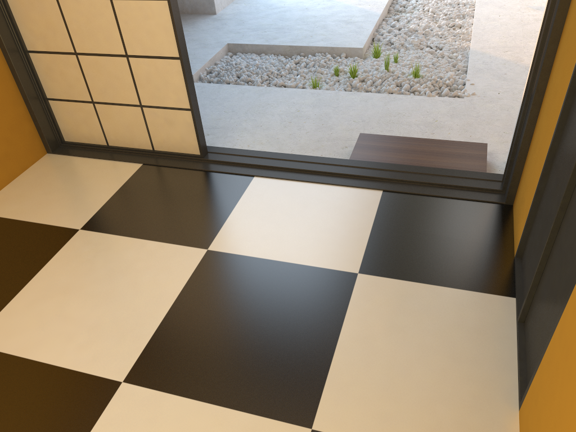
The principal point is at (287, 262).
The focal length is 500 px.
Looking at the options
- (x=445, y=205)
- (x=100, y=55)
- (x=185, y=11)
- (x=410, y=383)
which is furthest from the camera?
(x=185, y=11)

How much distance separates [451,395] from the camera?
1551 millimetres

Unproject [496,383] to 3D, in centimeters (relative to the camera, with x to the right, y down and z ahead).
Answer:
(66, 38, 157)

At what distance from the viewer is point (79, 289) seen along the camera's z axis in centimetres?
203

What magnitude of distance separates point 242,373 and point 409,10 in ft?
15.0

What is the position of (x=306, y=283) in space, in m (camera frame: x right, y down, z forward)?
(0.07, 0.08, 1.96)

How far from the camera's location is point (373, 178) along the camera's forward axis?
2.46 meters

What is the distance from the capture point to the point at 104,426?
156 cm

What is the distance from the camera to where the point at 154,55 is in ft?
7.89

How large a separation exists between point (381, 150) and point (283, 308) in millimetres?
1286

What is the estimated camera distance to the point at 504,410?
4.92ft

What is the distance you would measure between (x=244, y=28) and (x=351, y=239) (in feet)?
10.8

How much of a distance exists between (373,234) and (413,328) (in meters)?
0.54

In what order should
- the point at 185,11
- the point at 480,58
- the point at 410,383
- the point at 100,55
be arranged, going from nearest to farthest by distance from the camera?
the point at 410,383, the point at 100,55, the point at 480,58, the point at 185,11

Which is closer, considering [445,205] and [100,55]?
[445,205]

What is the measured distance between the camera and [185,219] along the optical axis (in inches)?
92.1

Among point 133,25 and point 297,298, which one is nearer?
point 297,298

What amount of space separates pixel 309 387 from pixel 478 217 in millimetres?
1141

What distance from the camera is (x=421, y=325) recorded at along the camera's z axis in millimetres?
1765

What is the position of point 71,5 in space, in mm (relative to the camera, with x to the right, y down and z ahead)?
(-1029, -1223, 2362)

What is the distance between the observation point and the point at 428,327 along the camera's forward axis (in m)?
1.76

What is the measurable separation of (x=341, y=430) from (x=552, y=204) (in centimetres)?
97

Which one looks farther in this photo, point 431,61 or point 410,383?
point 431,61
